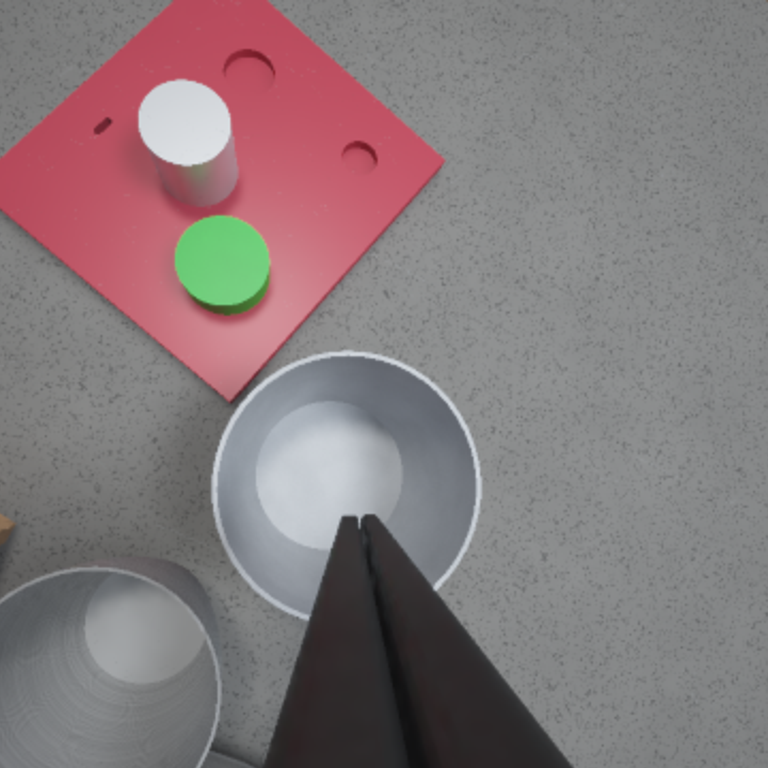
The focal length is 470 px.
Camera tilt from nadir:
15°
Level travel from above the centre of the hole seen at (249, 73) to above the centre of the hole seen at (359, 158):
82 mm
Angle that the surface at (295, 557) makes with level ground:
79°
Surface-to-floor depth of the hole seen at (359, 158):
7 mm
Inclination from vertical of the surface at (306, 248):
90°
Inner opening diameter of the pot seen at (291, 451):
108 mm
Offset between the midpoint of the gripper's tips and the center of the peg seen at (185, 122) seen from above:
200 mm
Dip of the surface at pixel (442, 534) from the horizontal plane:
85°
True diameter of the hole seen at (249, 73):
31 mm
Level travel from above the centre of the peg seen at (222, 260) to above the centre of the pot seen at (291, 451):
130 mm
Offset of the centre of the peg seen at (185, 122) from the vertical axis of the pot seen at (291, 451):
192 mm
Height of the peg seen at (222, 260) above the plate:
18 mm
